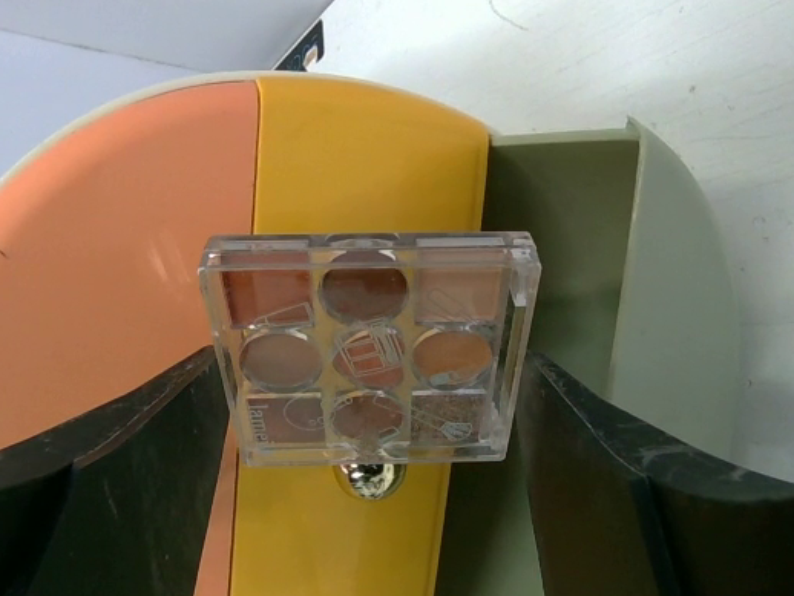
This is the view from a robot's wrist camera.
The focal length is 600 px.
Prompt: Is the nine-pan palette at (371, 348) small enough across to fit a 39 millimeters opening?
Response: Nope.

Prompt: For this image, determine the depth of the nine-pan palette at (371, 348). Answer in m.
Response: About 0.127 meters.

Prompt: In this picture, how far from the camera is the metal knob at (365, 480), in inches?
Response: About 7.1 inches.

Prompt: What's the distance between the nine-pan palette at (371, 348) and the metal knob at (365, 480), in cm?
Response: About 7.0 centimeters.

